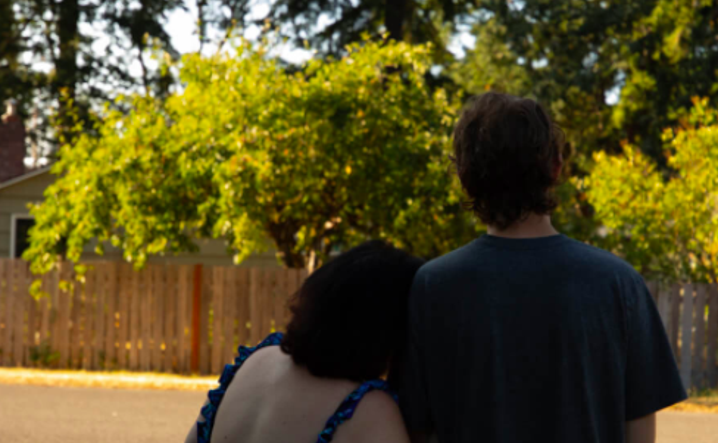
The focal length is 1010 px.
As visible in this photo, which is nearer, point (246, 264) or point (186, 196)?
point (186, 196)

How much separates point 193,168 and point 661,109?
17.4 m

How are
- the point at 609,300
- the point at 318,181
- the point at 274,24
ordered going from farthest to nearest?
the point at 274,24
the point at 318,181
the point at 609,300

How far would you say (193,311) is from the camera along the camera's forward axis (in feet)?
47.5

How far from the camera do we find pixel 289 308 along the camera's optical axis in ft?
8.02

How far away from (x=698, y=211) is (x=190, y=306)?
735 cm

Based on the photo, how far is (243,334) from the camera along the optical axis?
47.1 feet

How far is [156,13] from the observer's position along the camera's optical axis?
93.8 feet

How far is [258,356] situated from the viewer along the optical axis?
2389mm

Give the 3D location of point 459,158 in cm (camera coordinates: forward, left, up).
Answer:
(224, -22, 14)

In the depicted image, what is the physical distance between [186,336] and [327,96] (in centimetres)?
408

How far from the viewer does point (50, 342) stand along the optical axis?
578 inches

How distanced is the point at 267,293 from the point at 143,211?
6.72 ft

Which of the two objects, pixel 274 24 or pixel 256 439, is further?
pixel 274 24

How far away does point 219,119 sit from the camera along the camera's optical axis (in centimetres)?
1331

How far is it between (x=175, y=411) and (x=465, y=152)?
29.2 ft

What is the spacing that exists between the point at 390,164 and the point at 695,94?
15506 mm

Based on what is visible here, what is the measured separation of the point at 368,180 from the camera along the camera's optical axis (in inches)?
524

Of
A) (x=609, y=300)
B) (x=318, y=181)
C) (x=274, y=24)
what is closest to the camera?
(x=609, y=300)

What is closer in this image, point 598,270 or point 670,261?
point 598,270

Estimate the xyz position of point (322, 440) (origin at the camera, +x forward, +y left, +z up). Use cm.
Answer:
(218, 8, -47)

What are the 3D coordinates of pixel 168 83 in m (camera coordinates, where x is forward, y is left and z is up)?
(30.25, 5.58, 4.06)

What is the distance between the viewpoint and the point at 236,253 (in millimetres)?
15014
